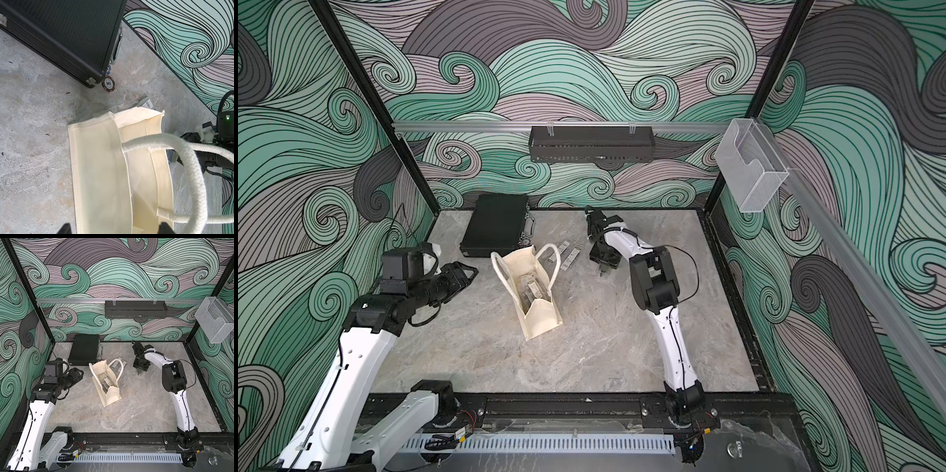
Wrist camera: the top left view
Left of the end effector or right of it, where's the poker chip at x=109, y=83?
Easy: left.
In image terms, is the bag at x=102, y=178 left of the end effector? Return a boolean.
True
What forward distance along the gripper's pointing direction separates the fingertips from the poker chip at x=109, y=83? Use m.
Approximately 0.375 metres.
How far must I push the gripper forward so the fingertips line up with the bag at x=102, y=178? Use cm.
I'd say 14.6 centimetres.
